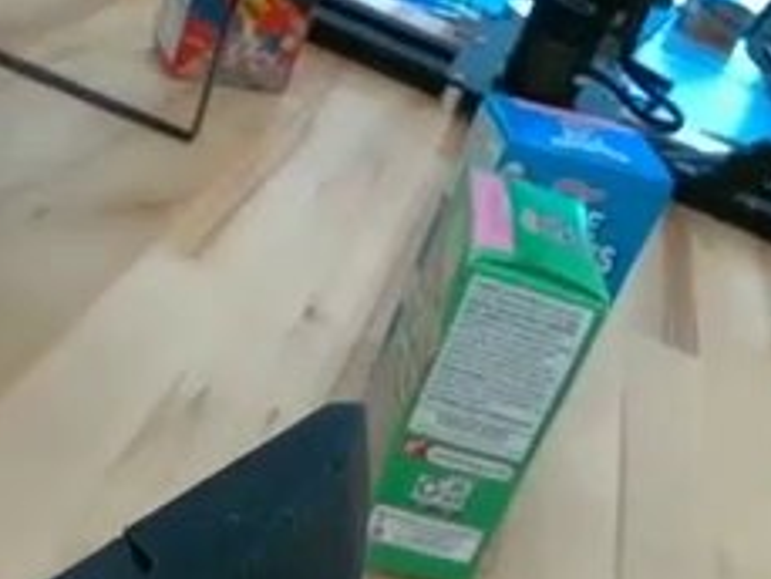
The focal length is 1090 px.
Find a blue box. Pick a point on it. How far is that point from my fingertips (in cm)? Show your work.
Where the fingertips would meet: at (594, 451), depth ≈ 11.0 cm
Blue box: at (567, 149), depth ≈ 41.0 cm
Ahead = object depth - fingertip depth = 41.0 - 11.0 = 30.0 cm
Right of the fingertips ≈ 1.8 cm
Down from the fingertips ≈ -6.1 cm
Total distance = √(ahead² + right² + down²) = √(30.0² + 1.8² + (-6.1)²) = 30.7 cm
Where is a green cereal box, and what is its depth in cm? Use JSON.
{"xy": [506, 287], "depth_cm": 30.6}
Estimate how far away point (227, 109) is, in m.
0.619
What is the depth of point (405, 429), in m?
0.326
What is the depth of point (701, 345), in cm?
60.4
